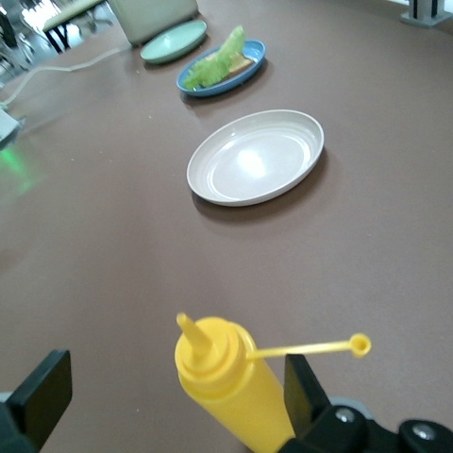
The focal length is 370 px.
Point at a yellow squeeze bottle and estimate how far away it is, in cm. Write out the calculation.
Location: (237, 389)
Endpoints: (197, 401), (263, 360)
Apparent span = sqrt((263 - 197)^2 + (401 - 360)^2) = 78 px
True span ≈ 4.2 cm
Depth = focal length * true span / apparent span = 370 * 4.2 / 78 = 19.9 cm
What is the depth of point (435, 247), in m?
0.348
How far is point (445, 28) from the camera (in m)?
0.590
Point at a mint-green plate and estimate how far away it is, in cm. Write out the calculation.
Location: (175, 42)
Endpoints: (143, 58), (206, 27)
Apparent span = sqrt((206 - 143)^2 + (58 - 27)^2) = 70 px
True span ≈ 19.1 cm
Depth = focal length * true span / apparent span = 370 * 19.1 / 70 = 101.0 cm
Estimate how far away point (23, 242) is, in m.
0.640
